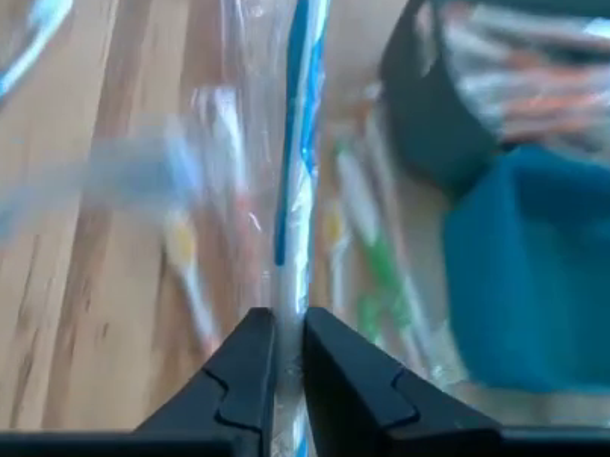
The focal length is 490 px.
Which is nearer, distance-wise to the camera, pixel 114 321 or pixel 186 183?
pixel 114 321

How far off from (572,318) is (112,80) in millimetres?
320

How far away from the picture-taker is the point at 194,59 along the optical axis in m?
0.301

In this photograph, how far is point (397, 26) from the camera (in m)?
0.337

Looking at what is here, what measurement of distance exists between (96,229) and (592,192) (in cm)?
29.0

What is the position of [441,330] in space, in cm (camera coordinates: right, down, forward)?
(7.5, 5.7, 28.4)

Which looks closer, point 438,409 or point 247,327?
point 438,409

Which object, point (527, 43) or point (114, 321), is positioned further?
point (527, 43)

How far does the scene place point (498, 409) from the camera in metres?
0.285

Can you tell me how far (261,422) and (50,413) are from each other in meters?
0.183

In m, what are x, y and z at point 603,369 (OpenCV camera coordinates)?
(0.183, 0.088, 0.324)

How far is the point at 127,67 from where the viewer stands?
0.923 feet

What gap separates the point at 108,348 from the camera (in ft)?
0.716

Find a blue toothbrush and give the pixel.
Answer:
(292, 135)

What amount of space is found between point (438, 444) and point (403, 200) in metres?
0.274

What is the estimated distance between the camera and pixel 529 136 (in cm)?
33.3

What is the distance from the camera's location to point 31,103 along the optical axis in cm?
25.0

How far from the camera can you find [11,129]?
0.787 feet
